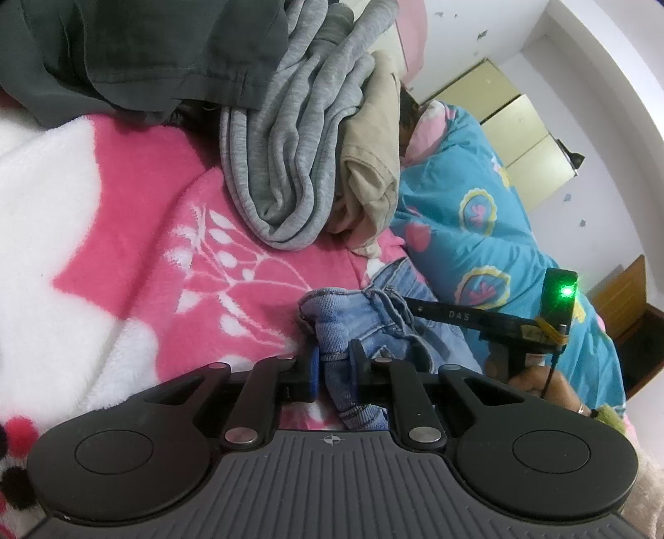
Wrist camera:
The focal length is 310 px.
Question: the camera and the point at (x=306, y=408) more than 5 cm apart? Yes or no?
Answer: yes

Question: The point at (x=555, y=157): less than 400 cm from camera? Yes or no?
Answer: yes

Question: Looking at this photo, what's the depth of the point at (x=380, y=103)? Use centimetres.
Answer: approx. 22.1 cm

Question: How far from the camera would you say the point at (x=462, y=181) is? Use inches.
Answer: approx. 25.5 in

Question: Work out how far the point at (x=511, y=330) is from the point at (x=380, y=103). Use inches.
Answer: approx. 9.0 in

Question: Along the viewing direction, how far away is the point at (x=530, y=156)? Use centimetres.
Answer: approx. 173.2 cm

